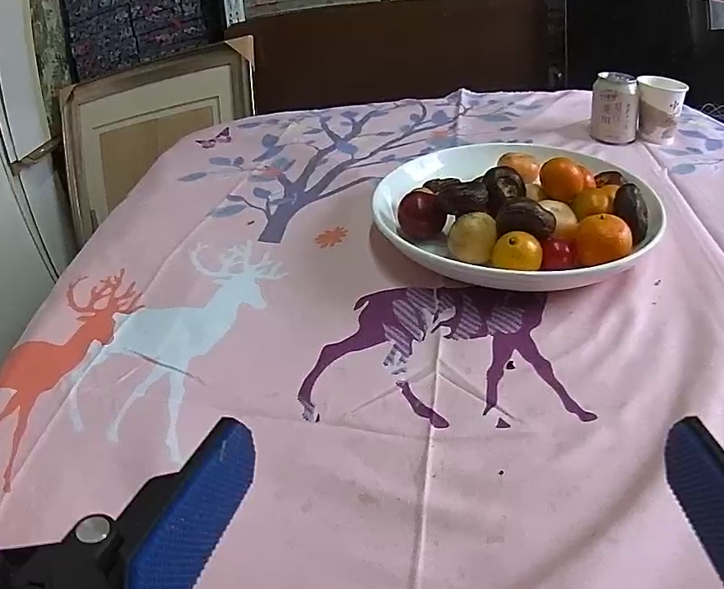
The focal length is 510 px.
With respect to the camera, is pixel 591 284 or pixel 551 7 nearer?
pixel 591 284

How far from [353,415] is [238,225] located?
282 mm

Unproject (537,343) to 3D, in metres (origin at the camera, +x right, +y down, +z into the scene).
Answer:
(0.115, 0.033, 0.318)

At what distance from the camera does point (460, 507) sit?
0.753 ft

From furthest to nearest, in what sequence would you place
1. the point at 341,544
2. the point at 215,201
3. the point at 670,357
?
1. the point at 215,201
2. the point at 670,357
3. the point at 341,544

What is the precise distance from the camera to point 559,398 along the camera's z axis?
0.277 m

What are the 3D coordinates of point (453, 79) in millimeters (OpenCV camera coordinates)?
(237, -594, 1294)

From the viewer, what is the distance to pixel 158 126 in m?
1.319

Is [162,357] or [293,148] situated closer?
[162,357]

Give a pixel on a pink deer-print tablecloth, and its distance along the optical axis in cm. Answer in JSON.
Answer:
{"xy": [384, 524], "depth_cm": 22.9}

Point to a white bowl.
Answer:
[417,248]

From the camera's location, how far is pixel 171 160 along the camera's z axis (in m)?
0.706

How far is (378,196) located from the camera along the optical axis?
44.1 centimetres

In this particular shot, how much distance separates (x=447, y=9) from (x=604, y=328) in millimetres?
1186

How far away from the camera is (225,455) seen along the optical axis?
0.107 meters

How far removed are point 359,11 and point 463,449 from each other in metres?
1.287

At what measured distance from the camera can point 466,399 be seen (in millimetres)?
290

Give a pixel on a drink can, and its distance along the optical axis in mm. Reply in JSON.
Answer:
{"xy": [614, 108], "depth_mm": 563}

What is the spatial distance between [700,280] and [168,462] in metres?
0.402

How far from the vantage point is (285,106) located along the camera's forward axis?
134.8cm
